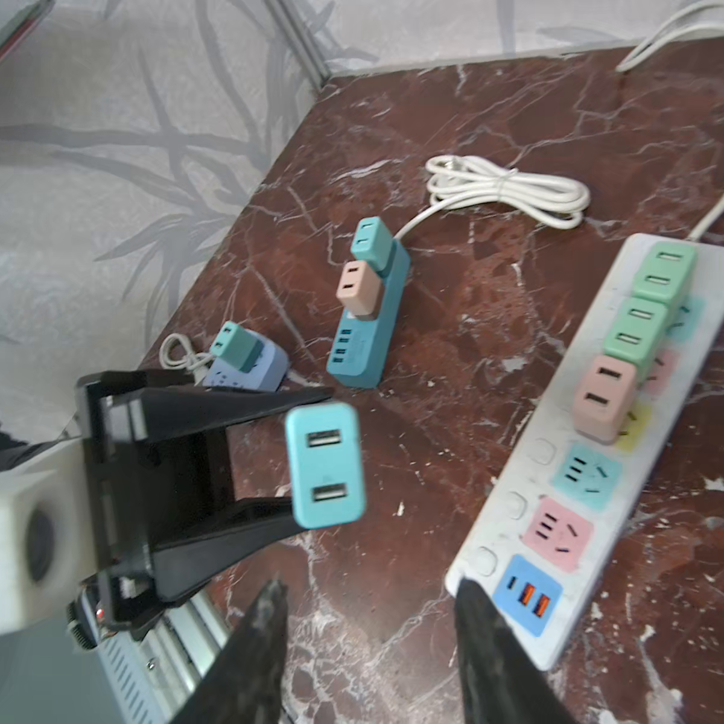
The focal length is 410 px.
**Question:** If the arm must approach the lavender socket at (x=244, y=362) from the side without crossing over the teal strip at (x=370, y=329) in the image, should it come from the right or left?
**Answer:** Left.

**Question:** Where would the lavender socket at (x=244, y=362) land, bottom or top, once the image is given a quarter-turn clockwise?
**Answer:** Top.

